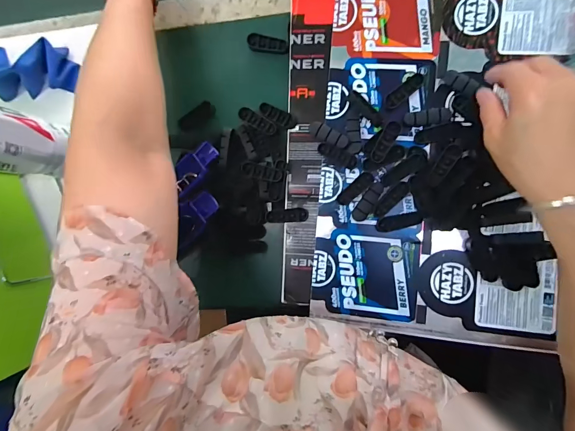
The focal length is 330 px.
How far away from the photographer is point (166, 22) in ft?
1.351

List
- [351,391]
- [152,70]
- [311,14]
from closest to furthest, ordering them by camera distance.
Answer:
[351,391] → [152,70] → [311,14]

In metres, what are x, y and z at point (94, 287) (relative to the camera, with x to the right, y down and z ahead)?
(-0.130, 0.049, 0.222)

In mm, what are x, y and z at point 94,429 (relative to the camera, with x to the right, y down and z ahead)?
(-101, 112, 171)

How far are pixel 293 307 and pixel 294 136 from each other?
20.0 centimetres

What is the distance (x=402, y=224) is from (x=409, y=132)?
0.334ft

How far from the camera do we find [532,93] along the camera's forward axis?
0.250 meters

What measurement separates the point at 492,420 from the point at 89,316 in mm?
650

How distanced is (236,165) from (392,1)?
25.0 cm

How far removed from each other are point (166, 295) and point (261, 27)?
33.4 centimetres

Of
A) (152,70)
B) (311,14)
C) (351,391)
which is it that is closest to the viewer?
(351,391)

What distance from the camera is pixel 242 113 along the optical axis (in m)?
0.379

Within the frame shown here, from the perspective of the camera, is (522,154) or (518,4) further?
(518,4)

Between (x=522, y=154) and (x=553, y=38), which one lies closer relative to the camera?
(x=522, y=154)

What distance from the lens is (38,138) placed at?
0.345 m

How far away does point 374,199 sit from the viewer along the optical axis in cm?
36.4

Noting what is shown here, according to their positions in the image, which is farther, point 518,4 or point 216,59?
point 216,59

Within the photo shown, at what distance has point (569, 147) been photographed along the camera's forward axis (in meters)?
0.242

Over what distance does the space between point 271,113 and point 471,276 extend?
0.288 meters

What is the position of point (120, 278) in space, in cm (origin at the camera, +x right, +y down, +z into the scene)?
(-11.7, 4.5, 23.1)

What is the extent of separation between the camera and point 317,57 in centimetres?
37.5

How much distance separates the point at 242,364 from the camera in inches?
9.87

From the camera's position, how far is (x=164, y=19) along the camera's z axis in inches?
16.24
